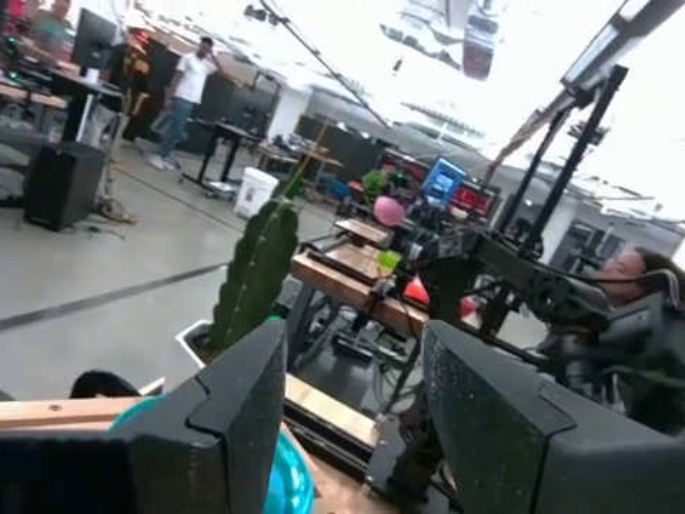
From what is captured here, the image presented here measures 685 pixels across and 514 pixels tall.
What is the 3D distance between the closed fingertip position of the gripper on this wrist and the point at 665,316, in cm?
44.4

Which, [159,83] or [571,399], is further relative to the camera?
[159,83]

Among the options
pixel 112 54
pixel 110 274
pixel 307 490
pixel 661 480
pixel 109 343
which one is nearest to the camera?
pixel 661 480

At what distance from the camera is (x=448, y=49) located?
180.73 inches

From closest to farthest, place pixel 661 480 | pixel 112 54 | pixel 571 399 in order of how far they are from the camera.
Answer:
pixel 661 480
pixel 571 399
pixel 112 54

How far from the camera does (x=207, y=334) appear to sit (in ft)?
1.894

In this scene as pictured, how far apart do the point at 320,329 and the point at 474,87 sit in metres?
3.291

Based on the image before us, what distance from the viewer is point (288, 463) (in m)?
0.365

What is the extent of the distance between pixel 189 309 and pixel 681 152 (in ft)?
13.964

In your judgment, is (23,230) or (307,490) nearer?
(307,490)

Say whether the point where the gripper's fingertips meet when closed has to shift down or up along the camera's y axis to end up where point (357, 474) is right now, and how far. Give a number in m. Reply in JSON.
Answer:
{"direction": "down", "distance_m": 0.296}

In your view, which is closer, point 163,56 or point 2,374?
point 2,374

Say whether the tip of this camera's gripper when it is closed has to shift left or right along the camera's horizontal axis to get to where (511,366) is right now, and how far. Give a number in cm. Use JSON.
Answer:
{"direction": "right", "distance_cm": 2.5}

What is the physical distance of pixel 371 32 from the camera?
4.705 meters

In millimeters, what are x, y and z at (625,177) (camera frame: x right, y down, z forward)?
(2565, -719, 4307)

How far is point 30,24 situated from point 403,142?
3.418m

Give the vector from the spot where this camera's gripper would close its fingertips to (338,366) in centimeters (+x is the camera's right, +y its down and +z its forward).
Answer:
(-2.8, 57.2, 239.6)

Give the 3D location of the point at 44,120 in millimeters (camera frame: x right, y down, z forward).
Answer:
(-2197, -1006, 3271)

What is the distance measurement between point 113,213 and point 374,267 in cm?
261.4

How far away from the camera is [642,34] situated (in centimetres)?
210.3

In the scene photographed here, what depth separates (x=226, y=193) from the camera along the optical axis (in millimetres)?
5413

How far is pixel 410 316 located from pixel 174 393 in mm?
1567

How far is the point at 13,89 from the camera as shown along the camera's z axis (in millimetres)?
2754

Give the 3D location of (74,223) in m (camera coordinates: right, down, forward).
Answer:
(-1.934, -0.242, 3.218)

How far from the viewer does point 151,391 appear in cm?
61.5

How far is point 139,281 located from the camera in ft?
9.308

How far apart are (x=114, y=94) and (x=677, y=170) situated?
4.806 meters
